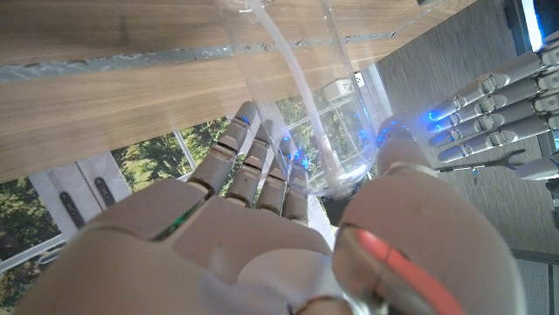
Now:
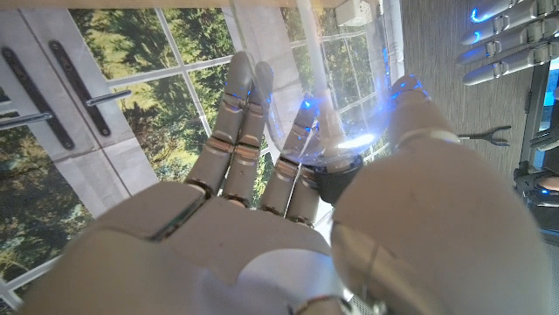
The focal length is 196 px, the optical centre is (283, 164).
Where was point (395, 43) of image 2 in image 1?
[381, 103]
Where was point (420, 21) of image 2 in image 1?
[403, 71]
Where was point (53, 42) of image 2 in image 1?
[98, 178]
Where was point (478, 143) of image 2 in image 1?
[495, 170]
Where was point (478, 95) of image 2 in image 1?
hidden
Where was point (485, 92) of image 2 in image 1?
hidden
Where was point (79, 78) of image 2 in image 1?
[115, 201]
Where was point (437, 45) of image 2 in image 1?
[425, 88]
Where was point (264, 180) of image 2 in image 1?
hidden
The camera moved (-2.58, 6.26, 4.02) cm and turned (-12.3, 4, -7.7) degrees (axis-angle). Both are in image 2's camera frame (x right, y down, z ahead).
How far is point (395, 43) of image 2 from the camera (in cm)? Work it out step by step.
In image 1: (381, 103)
Lens distortion: small, but non-square pixels can throw off triangulation
Estimated depth ≈ 68.0 cm
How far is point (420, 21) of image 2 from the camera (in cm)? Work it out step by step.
In image 1: (403, 71)
Lens distortion: small, but non-square pixels can throw off triangulation
Estimated depth ≈ 117.1 cm
